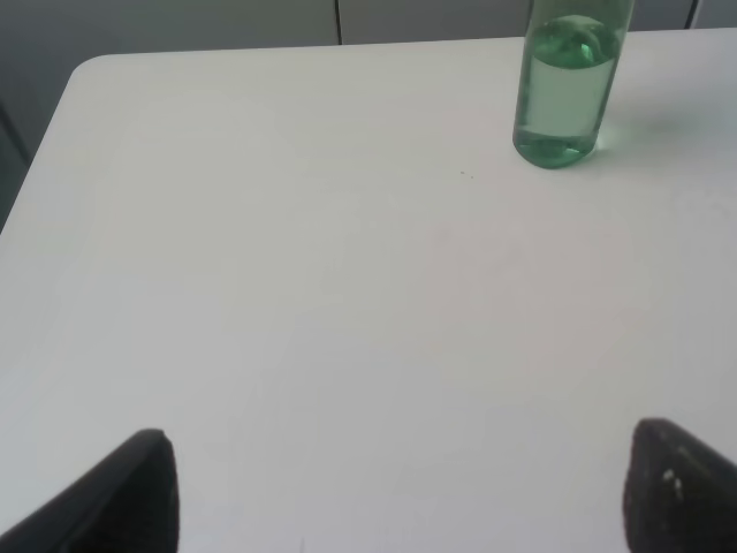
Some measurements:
Question: From where this photo was taken, how far away is the spot at pixel column 55, row 522? Tell me briefly.
Answer: Roughly 0.091m from the viewpoint.

Question: How far away from the viewer does the spot at pixel column 681, row 478 sit? Answer in a sentence.
Answer: Its depth is about 0.101m.

Question: What's the camera depth reading for the spot at pixel column 156, row 512? Tell me briefly.
Answer: 0.112m from the camera.

Question: Which is nearest the camera out of the spot at pixel column 661, row 510 and the spot at pixel column 590, row 52? Answer in a sentence.
Answer: The nearer one is the spot at pixel column 661, row 510.

